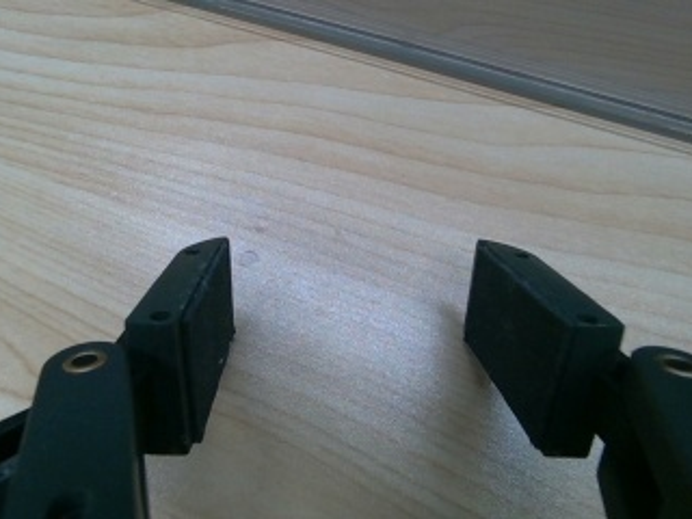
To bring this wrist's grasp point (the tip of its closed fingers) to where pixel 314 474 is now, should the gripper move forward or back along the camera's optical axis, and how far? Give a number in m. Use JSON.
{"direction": "back", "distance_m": 0.019}

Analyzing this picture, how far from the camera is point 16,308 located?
0.106m

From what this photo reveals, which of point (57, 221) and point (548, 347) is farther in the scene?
point (57, 221)

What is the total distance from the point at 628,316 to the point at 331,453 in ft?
0.255

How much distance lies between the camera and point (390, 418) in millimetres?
100

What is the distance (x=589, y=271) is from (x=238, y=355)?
8.9 cm

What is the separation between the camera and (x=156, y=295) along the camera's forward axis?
0.071m

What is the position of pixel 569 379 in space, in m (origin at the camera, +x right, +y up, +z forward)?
(0.032, -0.017, 0.071)

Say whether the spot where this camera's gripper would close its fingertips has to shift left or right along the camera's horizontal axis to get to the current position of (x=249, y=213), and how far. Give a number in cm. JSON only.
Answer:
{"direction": "left", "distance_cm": 2.6}

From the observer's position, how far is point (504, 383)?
0.084 meters

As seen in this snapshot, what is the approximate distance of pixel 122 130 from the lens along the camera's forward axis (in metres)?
0.136

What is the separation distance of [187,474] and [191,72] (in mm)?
120

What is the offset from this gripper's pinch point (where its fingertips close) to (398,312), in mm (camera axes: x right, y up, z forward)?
(12, -6, 0)

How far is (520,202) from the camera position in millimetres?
132

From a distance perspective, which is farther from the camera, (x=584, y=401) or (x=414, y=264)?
(x=414, y=264)

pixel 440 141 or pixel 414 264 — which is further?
pixel 440 141

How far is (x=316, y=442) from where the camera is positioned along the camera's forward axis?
97 millimetres

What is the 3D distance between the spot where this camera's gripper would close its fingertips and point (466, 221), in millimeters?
38

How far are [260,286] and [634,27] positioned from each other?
16.1 cm

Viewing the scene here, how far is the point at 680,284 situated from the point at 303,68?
12.3 cm

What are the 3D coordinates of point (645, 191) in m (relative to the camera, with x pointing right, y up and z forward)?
(0.083, 0.019, 0.136)

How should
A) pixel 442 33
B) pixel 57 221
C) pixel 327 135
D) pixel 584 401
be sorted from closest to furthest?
pixel 584 401
pixel 57 221
pixel 327 135
pixel 442 33

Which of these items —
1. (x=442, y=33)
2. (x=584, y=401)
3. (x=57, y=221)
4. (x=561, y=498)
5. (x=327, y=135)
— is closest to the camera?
(x=584, y=401)

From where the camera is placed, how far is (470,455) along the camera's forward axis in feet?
0.321

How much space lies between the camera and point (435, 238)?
0.406 ft

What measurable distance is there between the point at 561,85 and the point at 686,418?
127 millimetres

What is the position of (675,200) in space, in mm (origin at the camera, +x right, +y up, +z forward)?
(91, 16, 136)
